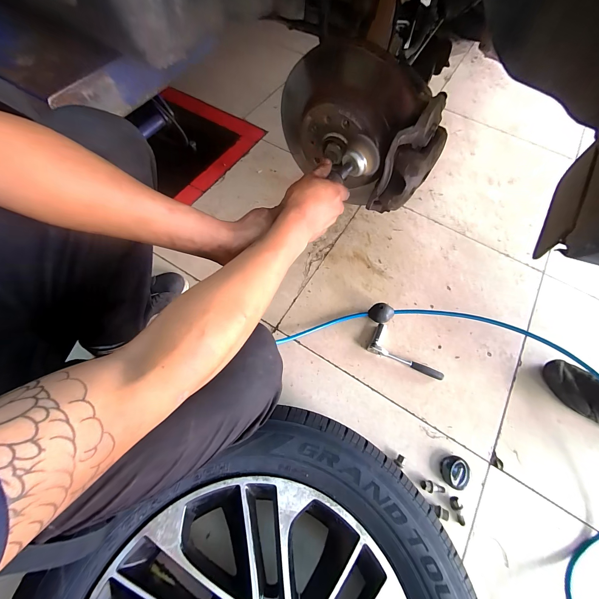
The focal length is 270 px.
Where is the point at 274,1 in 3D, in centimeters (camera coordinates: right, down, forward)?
(-5.8, -68.7, 61.3)

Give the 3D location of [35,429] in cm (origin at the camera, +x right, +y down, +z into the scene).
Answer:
(-16.3, 8.0, 16.3)

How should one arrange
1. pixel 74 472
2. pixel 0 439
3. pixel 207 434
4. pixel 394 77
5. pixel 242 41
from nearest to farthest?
pixel 0 439 → pixel 74 472 → pixel 207 434 → pixel 394 77 → pixel 242 41

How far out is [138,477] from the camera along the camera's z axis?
27.6cm

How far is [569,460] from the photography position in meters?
0.615

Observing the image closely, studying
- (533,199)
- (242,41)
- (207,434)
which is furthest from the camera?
(242,41)

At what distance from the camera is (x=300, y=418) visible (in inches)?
17.99

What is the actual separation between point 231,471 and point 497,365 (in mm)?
681

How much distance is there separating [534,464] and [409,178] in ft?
2.247

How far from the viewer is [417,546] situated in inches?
14.44

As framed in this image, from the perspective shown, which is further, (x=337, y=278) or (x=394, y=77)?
(x=337, y=278)

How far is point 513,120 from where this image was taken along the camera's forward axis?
3.560 ft

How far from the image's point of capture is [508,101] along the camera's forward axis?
3.575ft

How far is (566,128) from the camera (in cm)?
100.9

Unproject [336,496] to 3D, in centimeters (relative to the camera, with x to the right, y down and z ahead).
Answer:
(5.7, 30.1, 40.6)

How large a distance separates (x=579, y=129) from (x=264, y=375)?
1473 mm

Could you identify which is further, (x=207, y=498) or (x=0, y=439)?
(x=207, y=498)

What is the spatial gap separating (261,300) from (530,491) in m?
0.747

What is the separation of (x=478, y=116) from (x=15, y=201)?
5.054ft

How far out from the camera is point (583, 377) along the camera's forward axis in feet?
2.067

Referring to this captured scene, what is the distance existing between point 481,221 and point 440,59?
0.482 m

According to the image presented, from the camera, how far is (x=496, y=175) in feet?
3.139
